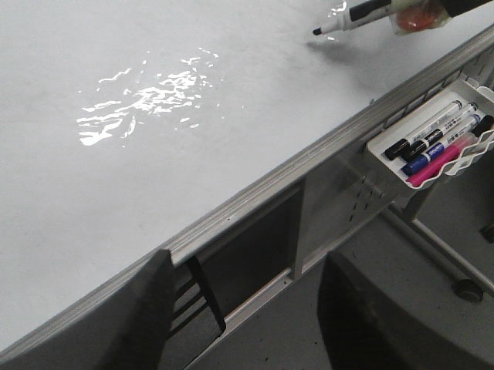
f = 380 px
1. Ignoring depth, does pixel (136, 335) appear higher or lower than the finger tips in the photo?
lower
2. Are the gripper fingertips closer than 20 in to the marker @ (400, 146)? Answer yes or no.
yes
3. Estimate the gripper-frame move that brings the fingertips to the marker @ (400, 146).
8.1 in right, then 3.0 in down, then 14.9 in forward
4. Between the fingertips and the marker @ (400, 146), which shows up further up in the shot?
the marker @ (400, 146)
